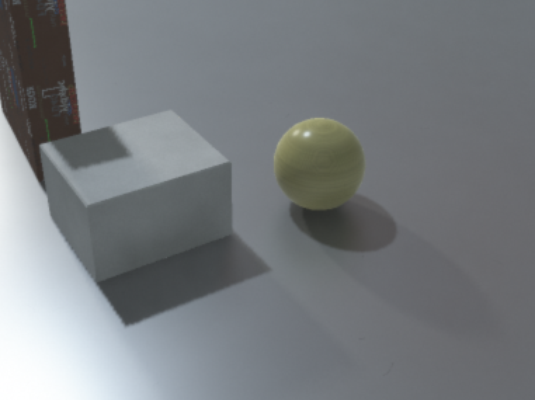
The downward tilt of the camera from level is 34 deg.
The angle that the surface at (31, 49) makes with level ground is 90 deg.
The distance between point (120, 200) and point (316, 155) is 9.0 cm.
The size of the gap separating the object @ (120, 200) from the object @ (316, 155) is 2.7 cm.
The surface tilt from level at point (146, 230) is 90 deg.
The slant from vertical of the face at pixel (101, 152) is 90 deg.
